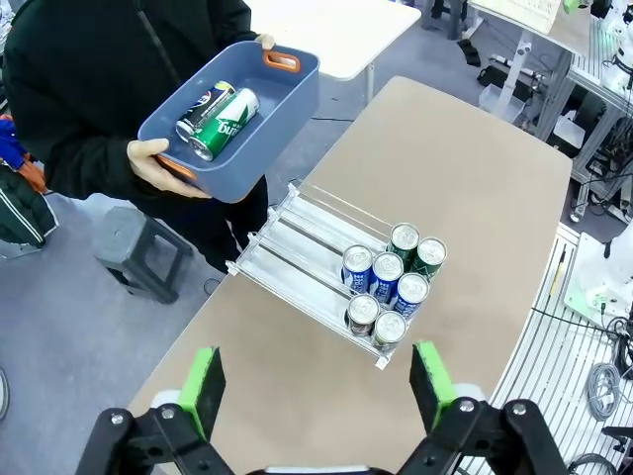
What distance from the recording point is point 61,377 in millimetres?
1489

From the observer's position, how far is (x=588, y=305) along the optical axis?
750 mm

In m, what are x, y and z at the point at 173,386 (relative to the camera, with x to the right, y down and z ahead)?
(-0.296, 0.300, 0.645)

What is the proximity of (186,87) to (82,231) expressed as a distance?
6.157 feet

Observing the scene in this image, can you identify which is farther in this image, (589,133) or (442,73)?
(442,73)

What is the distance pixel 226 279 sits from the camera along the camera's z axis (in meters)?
0.740

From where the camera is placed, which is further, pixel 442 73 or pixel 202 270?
pixel 442 73

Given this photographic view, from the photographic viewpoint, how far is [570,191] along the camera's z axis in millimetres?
1755

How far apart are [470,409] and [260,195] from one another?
109.5 cm

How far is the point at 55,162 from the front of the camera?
0.522m

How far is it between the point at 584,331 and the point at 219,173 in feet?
3.106

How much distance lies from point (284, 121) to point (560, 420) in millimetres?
909

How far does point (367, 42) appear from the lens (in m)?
1.085

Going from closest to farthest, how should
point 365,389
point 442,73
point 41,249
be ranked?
point 365,389
point 41,249
point 442,73

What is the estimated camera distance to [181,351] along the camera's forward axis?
677mm

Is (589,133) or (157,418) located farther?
(589,133)

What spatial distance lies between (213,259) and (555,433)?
1166mm

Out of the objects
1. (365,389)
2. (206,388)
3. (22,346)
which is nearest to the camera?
(206,388)

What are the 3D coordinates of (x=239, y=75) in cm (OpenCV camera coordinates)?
(-14.9, -31.2, 61.8)

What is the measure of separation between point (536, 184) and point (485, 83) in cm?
184.5

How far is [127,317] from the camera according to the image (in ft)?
5.407

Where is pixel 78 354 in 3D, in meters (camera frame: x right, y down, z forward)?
(-1.299, 0.624, 1.551)

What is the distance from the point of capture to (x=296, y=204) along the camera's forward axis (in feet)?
2.636
